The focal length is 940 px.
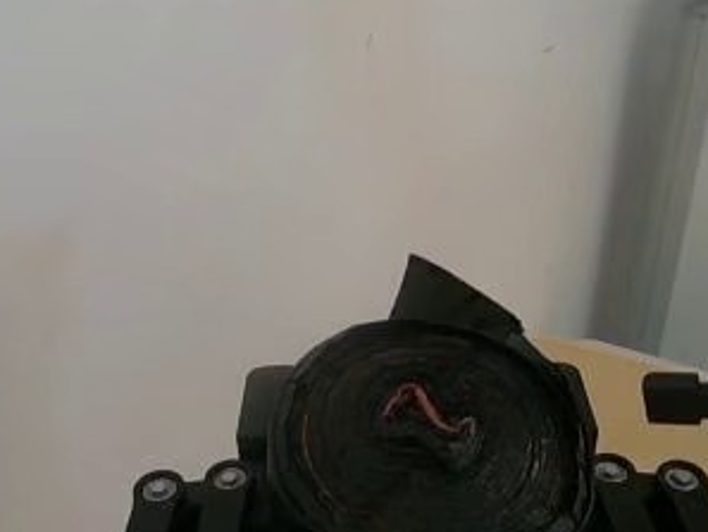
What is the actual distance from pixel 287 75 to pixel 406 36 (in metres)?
0.10

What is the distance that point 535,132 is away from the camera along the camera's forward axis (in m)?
0.62

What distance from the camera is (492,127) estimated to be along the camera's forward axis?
0.55 m

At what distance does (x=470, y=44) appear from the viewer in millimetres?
486

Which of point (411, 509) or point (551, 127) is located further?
point (551, 127)

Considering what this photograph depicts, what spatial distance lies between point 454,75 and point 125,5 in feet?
0.82

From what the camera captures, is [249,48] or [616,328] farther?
[616,328]

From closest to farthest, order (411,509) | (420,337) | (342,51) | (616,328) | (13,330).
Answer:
1. (411,509)
2. (420,337)
3. (13,330)
4. (342,51)
5. (616,328)

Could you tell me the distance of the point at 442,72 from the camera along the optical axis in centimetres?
46.4

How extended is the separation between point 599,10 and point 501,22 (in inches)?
8.52

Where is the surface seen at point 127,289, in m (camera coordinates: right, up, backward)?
(-0.068, -0.007, -0.284)

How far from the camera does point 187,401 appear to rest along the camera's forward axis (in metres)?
0.33

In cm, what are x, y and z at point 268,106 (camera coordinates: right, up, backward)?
(-3.0, 5.6, -33.5)

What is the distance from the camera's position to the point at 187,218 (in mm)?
304

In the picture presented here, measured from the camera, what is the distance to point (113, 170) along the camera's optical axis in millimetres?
266

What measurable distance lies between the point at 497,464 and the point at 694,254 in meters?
0.86

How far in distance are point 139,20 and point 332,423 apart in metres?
0.16

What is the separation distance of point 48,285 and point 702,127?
0.80 m

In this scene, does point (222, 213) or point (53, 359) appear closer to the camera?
point (53, 359)

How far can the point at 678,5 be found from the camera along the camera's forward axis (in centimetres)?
96.8

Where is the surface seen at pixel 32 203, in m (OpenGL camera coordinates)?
(-0.081, 0.015, -0.240)

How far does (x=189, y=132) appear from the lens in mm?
296

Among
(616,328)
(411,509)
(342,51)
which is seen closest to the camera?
(411,509)
